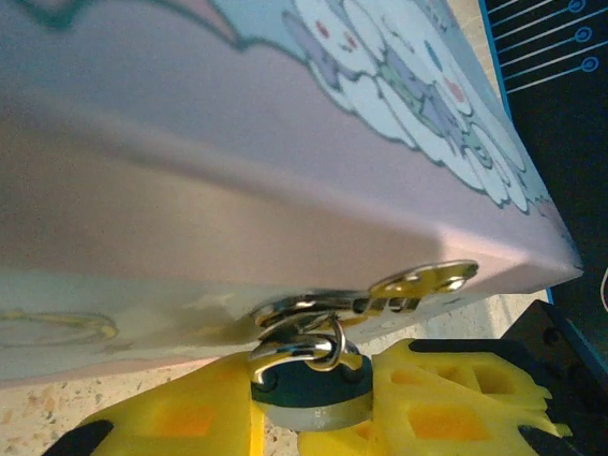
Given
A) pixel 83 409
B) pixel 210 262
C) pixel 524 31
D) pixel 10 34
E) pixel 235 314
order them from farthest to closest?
pixel 524 31 → pixel 83 409 → pixel 235 314 → pixel 210 262 → pixel 10 34

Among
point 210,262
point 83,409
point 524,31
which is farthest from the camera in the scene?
point 524,31

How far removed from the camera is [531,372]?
12.4 centimetres

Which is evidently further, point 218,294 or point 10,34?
point 218,294

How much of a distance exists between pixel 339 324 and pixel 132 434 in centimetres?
3.6

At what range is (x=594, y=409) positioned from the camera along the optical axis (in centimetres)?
12.1

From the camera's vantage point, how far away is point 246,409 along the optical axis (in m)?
0.068

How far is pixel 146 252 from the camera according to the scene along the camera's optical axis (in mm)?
44

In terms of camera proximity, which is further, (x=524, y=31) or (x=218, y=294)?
(x=524, y=31)

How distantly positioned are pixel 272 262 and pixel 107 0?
0.108ft

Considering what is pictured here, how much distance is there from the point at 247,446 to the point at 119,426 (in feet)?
0.064

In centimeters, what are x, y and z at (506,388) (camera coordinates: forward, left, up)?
(11.8, -5.8, -4.6)

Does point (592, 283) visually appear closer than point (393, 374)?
No

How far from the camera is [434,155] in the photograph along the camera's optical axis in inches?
2.65

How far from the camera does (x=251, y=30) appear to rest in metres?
0.043

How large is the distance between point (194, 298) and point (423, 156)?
4.0 centimetres

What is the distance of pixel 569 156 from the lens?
533 mm

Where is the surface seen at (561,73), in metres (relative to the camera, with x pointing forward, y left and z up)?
(0.522, -0.328, 0.197)

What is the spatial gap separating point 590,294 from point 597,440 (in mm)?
538

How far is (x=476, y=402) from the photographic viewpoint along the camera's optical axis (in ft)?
0.223

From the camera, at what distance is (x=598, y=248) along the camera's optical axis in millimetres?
530

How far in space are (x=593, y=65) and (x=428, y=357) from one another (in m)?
0.544

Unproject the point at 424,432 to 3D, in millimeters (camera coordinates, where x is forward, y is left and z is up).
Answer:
(70, -20, -35)
